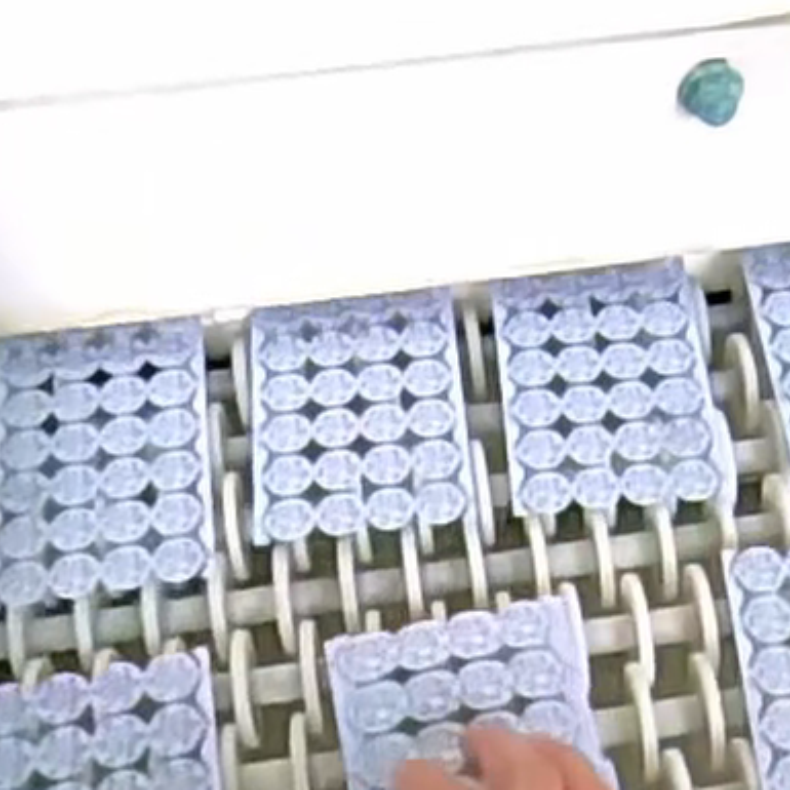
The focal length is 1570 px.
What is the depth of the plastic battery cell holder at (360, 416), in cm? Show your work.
Opposite edges: (360, 297), (360, 532)
Actual size ≈ 9.5 cm
Size in pixels = 532 − 297 = 235 px
Depth = focal length × actual size / size in pixels = 1570 × 9.5 / 235 = 63.5 cm
